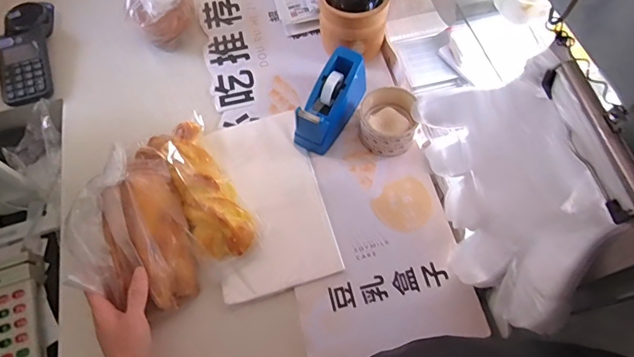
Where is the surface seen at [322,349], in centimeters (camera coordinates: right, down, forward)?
(0.6, 20.0, 47.2)

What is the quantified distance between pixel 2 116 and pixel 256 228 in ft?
1.546

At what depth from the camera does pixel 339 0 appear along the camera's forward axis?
22.71 inches

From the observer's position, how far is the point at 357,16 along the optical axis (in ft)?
1.906

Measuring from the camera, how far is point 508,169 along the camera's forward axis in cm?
35.8

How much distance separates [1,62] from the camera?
0.653m

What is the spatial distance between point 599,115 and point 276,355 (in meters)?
0.398

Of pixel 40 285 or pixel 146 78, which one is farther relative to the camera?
pixel 146 78

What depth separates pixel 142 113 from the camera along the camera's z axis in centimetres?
63.4

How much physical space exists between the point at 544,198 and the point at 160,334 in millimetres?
423

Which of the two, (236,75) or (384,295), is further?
(236,75)

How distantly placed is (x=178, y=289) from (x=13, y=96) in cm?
42.8

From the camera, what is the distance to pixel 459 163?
44.9 centimetres

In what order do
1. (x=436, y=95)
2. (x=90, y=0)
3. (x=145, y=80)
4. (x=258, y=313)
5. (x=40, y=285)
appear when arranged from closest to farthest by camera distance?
(x=436, y=95), (x=258, y=313), (x=40, y=285), (x=145, y=80), (x=90, y=0)

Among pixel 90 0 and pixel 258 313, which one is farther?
pixel 90 0

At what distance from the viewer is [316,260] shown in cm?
51.4

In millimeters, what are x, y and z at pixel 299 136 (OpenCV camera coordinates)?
(-24, -58, 565)

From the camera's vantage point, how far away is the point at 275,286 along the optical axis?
1.655 ft

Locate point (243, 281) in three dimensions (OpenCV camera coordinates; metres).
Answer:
(-0.091, 0.129, 0.506)

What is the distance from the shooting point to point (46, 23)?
69.0 cm

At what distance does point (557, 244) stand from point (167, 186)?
0.439 meters

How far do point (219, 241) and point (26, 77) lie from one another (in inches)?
17.15

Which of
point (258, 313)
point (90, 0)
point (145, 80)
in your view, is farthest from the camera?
point (90, 0)
